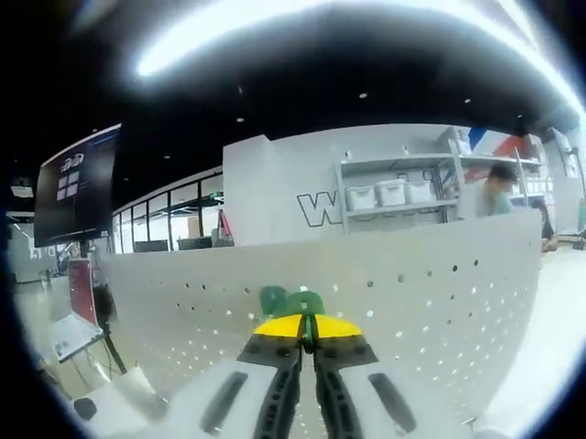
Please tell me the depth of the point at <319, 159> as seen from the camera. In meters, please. Approximately 2.642 m
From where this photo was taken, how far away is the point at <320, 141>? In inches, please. Approximately 103.8 in
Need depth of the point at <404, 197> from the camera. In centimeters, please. Approximately 178.7 cm
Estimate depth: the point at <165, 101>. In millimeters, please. Approximately 1435 mm
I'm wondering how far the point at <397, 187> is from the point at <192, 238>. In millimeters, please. Approximately 3789 mm
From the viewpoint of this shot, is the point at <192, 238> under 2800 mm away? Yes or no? No
